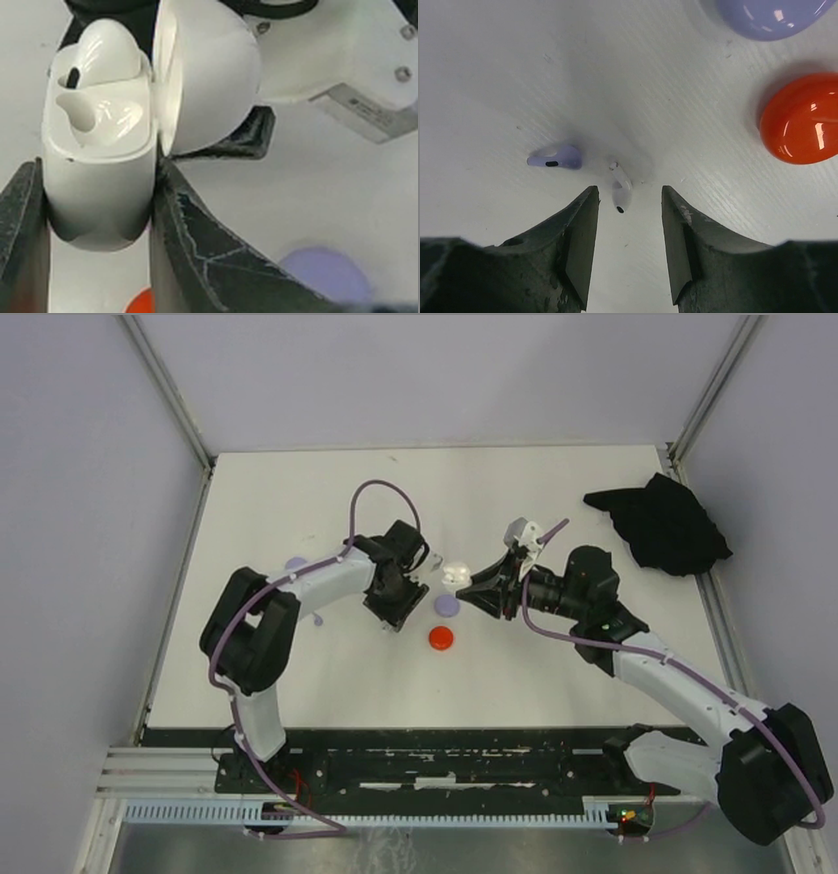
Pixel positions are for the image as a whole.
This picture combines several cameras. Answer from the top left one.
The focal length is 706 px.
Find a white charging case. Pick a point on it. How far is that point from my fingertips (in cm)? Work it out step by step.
Where the fingertips would meet: pixel (102, 175), depth ≈ 14.9 cm
White charging case: pixel (96, 175), depth ≈ 11.5 cm
Forward = object depth − fingertip depth = 11.5 − 14.9 = -3.4 cm
Right of the fingertips ≈ -0.1 cm
Down from the fingertips ≈ -0.4 cm
Distance = √(forward² + right² + down²) = √((-3.4)² + (-0.1)² + (-0.4)²) = 3.4 cm
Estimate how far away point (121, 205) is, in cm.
11.9
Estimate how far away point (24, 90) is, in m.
0.450
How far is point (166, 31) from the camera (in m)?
0.126
